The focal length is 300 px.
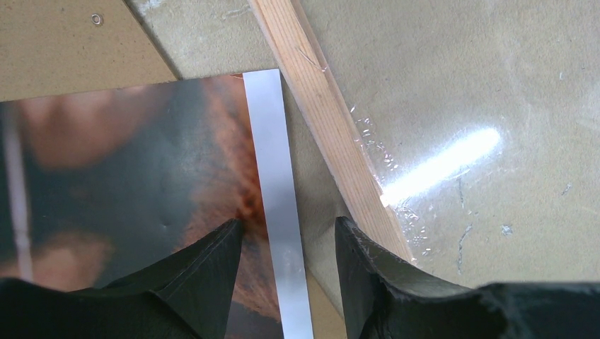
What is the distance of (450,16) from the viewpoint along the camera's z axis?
136mm

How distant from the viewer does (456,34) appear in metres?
0.138

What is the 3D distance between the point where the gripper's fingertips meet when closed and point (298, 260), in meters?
0.023

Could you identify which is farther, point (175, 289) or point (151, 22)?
point (151, 22)

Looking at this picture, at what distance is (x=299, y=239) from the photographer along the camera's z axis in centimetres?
15.5

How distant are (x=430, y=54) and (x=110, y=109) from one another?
0.148 m

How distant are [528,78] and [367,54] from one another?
0.259 ft

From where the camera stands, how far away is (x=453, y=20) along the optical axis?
0.137m

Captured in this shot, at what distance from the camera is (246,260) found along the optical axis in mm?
156

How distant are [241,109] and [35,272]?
0.445 ft

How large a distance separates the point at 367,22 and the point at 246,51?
56mm

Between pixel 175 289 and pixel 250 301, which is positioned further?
pixel 250 301

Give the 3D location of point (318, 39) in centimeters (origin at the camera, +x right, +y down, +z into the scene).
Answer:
(0.6, -6.0, 13.6)

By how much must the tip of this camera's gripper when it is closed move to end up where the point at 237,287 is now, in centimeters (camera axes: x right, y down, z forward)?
(-2.8, 3.5, 1.1)

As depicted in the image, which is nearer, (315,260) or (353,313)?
(353,313)

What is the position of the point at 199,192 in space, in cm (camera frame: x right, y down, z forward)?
(-5.1, 1.0, 14.7)

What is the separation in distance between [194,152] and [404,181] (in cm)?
10.4

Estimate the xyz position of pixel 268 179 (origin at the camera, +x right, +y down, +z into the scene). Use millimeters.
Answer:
(-17, 3, 146)

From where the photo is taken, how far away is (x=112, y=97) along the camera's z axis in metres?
0.135

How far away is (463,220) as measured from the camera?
0.160 metres

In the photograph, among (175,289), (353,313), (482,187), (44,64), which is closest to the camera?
(175,289)

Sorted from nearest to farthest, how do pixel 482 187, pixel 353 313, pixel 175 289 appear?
pixel 175 289
pixel 353 313
pixel 482 187

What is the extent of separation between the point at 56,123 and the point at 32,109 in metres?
0.011

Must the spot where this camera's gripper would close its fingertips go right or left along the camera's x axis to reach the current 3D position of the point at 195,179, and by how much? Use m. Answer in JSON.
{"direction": "left", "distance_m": 0.044}

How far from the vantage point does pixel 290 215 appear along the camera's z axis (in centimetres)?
15.1

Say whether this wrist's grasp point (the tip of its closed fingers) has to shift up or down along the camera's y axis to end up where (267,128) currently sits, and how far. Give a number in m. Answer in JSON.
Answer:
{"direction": "up", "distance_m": 0.045}

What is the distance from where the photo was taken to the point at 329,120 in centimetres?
13.9
